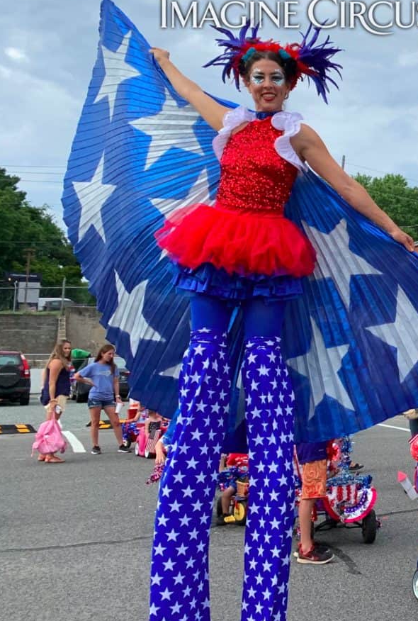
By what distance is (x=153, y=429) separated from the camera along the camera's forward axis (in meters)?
10.1

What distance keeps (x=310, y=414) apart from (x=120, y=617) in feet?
4.71

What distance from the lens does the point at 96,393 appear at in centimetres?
1103

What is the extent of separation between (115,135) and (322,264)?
108cm

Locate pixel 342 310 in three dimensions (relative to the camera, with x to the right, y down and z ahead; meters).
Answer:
(0.56, 0.00, 3.30)

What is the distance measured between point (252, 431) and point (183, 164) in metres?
1.19

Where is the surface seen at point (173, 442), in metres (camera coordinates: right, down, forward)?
(-0.13, 0.48, 2.87)

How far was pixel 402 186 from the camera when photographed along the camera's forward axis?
2677 inches

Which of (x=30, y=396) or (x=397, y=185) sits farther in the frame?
(x=397, y=185)

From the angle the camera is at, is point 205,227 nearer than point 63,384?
Yes

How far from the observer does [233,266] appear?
2.82 m

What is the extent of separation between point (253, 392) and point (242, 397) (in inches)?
11.0

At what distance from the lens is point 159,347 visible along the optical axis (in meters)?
3.42

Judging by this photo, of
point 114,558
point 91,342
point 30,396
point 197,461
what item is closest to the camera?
point 197,461

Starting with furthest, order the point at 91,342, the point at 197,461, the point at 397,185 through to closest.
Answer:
the point at 397,185, the point at 91,342, the point at 197,461

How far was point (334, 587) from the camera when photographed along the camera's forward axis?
14.4 ft

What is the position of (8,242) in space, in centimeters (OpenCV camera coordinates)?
(-1400, -473, 5588)

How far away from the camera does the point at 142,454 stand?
10510 mm

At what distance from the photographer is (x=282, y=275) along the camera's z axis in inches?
114

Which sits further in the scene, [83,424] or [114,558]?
[83,424]

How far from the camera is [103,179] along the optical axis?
3521mm

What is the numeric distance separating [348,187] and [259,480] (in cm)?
115

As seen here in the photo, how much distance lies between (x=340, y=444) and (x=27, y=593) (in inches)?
111
